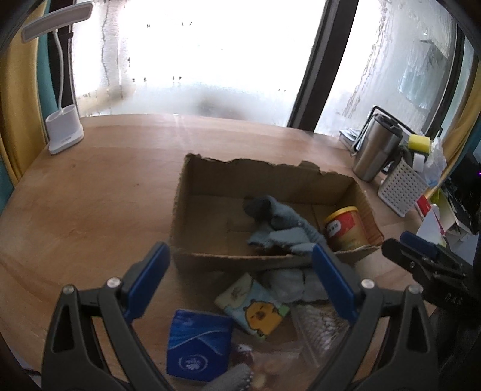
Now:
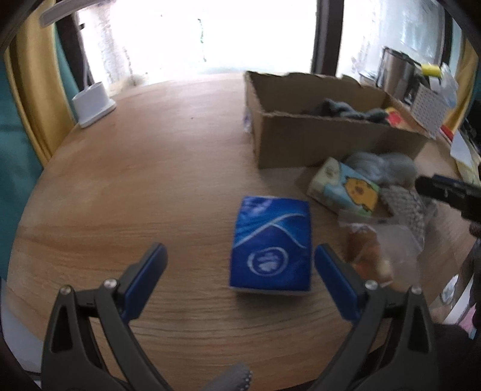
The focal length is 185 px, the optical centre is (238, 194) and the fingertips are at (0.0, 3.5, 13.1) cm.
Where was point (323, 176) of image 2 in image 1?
[226, 297]
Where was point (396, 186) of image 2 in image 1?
[313, 306]
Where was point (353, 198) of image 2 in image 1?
[250, 323]
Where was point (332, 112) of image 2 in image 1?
[270, 215]
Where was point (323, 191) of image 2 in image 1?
[224, 311]
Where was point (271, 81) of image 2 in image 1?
[211, 166]
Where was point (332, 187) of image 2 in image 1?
[232, 310]
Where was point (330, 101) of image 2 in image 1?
[272, 201]
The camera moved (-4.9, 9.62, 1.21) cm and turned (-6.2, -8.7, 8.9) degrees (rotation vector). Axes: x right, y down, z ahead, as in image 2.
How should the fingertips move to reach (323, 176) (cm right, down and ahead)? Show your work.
Same point in image 1: (226, 297)
Lens distortion: too large to triangulate
Depth by eye ≈ 15.4 cm
Right of the camera ≈ 7.6 cm
Down from the camera ≈ -1.7 cm
From the fingertips = (right, down, depth) - fingertips = (7.6, -1.7, 15.4) - (0.0, 3.5, 13.1) = (7.6, -5.2, 2.3) cm
Would closing now pinch that exact spot? no
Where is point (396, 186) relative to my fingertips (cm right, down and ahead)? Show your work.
Same point in image 1: (313, 306)
Lens distortion: too large to triangulate
Depth by eye ≈ 14.5 cm
Right of the camera ≈ 17.1 cm
Down from the camera ≈ -0.9 cm
From the fingertips = (right, down, depth) - fingertips = (17.1, -0.9, 14.5) - (0.0, 3.5, 13.1) = (17.1, -4.4, 1.4) cm
Would closing now pinch that exact spot? no
